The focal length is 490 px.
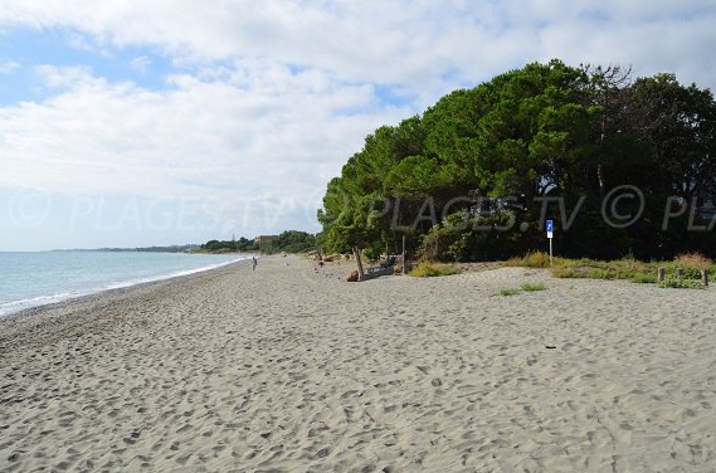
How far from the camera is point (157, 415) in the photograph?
19.0 feet

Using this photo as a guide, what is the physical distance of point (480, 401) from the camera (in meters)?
5.41

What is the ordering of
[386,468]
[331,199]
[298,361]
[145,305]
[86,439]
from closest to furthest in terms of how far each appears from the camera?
[386,468], [86,439], [298,361], [145,305], [331,199]

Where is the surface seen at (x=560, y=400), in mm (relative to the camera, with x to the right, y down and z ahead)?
(2184, 1770, 5280)

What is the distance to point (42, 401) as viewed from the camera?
673 cm

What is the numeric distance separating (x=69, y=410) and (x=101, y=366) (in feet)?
8.24

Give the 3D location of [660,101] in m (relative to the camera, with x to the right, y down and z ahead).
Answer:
(19.11, -8.56, 30.86)

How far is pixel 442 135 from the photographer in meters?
26.8

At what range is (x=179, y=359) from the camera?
862 cm

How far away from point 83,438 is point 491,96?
2429cm

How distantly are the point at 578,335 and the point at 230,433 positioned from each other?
585 centimetres

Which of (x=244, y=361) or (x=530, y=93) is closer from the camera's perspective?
(x=244, y=361)

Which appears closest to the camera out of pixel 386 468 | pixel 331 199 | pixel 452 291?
pixel 386 468

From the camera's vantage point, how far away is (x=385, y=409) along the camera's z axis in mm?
5431

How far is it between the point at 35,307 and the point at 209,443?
2176 cm

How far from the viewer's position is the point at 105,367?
8.47 meters

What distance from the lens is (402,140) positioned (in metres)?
32.3

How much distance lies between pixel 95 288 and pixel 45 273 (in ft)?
84.2

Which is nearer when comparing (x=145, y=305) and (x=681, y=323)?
(x=681, y=323)

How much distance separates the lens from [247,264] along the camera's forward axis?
218 feet

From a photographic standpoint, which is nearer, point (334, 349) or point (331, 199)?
point (334, 349)

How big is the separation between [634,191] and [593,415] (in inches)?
1014

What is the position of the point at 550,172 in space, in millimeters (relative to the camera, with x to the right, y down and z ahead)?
(10651, -3515, 27047)
